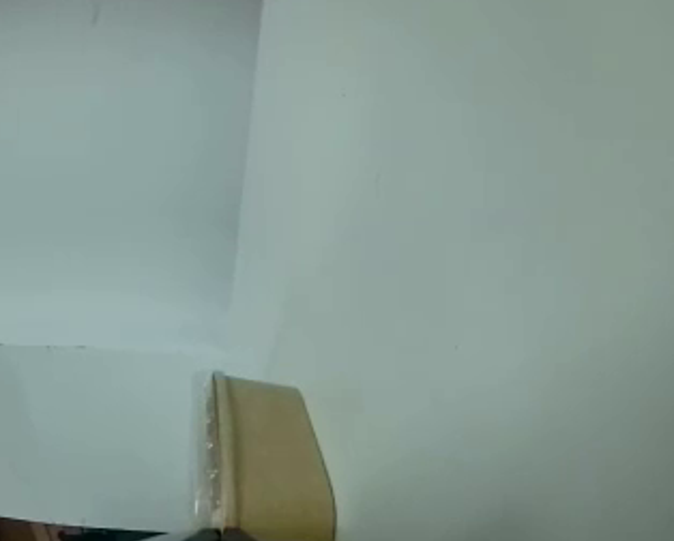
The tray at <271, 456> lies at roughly 11.2 cm from the camera.
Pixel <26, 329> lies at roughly 35.6 cm from the camera.
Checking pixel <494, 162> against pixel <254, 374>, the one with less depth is pixel <494, 162>.
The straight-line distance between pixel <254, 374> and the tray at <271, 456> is 15.6 cm.
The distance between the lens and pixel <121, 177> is 50.2 cm.
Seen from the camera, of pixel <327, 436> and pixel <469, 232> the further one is pixel <327, 436>.
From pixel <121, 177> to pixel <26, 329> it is 31.3 cm.
